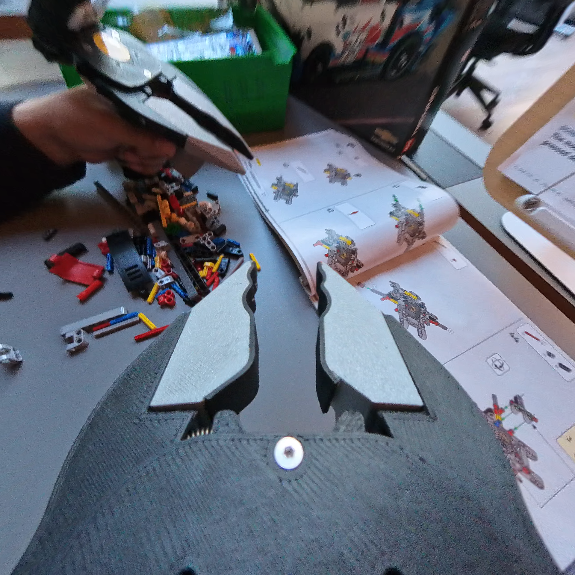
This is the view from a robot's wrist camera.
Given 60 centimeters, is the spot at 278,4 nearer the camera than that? yes
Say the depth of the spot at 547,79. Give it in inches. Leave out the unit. 89.8
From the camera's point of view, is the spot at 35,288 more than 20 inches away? no
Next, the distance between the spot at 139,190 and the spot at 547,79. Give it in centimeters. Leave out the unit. 377.9
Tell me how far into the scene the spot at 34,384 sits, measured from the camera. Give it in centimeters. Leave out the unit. 20.2
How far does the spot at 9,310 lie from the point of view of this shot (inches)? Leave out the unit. 9.2
